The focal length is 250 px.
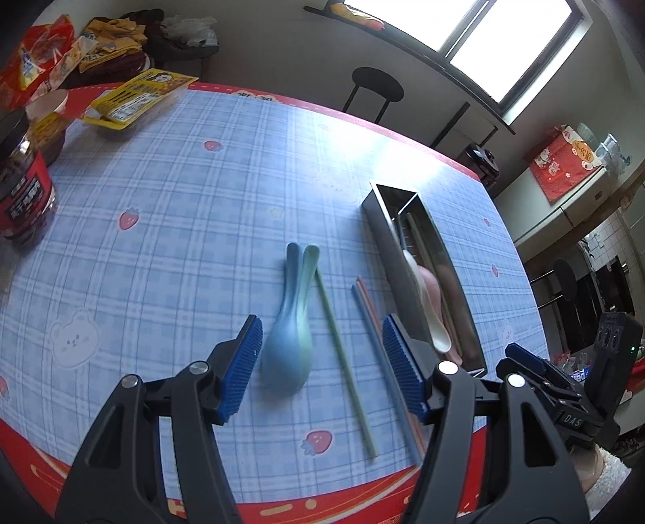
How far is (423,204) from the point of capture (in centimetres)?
34.7

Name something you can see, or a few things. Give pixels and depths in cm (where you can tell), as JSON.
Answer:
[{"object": "red-labelled jar", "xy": [22, 181]}, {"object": "green chopstick", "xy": [343, 359], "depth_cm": 22.8}, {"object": "green spoon nested together", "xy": [293, 323], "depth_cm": 21.2}, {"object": "steel utensil tray", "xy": [385, 226], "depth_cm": 30.1}]

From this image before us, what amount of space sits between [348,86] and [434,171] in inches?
32.60

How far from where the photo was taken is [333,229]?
0.306 metres

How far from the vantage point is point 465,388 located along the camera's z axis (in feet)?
0.201

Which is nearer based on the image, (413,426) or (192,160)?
(413,426)

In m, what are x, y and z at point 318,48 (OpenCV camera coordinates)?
(-0.019, -0.964, 0.815)

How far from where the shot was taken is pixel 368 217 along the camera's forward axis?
0.338m

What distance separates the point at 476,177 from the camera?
66.0 centimetres

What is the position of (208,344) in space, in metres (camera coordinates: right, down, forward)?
(-0.098, 0.071, 0.189)

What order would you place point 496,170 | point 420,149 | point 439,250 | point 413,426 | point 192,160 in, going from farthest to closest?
1. point 496,170
2. point 420,149
3. point 439,250
4. point 192,160
5. point 413,426

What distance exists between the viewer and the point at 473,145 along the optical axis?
115.9cm

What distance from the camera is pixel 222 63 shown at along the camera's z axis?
79.4 centimetres

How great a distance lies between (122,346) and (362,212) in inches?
12.99

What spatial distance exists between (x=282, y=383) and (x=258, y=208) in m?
0.191

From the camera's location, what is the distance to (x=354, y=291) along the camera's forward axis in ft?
0.893

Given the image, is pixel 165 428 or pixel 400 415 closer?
pixel 165 428

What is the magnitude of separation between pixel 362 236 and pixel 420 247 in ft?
0.312
